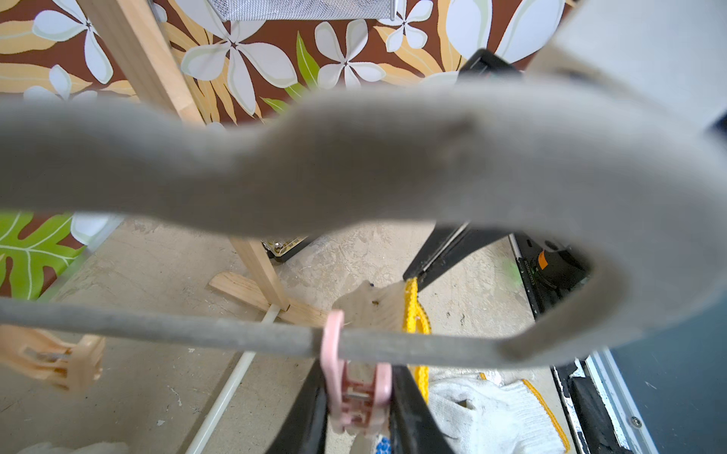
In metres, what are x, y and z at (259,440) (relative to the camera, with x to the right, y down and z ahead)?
(-0.111, 0.223, 0.278)

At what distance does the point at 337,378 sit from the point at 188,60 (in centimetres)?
71.0

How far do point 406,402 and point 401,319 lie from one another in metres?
0.058

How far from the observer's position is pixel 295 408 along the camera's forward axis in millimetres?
68

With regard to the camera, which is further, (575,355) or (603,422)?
(603,422)

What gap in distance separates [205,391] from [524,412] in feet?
1.243

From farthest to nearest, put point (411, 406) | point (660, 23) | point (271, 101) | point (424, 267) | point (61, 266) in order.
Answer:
point (271, 101) → point (61, 266) → point (424, 267) → point (411, 406) → point (660, 23)

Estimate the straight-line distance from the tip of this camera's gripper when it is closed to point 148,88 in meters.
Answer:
0.160

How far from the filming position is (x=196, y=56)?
54.2 centimetres

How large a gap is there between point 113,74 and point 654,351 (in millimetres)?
963

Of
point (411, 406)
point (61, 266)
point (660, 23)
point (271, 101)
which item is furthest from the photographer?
point (271, 101)

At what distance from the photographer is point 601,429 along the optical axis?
301mm

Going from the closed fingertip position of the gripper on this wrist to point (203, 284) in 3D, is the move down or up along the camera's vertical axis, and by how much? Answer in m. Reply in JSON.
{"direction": "down", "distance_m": 0.037}

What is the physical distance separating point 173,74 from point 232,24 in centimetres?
49.0

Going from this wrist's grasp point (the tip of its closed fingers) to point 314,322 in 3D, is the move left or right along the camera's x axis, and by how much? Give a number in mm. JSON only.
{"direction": "left", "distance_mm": 64}

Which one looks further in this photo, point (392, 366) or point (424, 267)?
point (424, 267)

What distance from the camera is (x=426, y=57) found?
0.486m

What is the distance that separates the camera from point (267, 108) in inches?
23.86

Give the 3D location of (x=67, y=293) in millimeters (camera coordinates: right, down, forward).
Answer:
(-425, 95, 367)

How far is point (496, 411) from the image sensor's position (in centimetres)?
28.8

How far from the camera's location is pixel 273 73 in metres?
0.547

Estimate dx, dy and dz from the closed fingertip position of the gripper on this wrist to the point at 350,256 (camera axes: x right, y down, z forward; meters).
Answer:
(-0.019, 0.003, 0.337)

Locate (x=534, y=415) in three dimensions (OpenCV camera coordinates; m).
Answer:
(0.204, 0.211, 0.297)

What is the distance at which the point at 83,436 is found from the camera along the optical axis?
272 mm

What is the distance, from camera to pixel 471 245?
0.122 metres

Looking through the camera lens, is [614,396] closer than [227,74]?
Yes

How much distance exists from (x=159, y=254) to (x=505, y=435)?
53.5cm
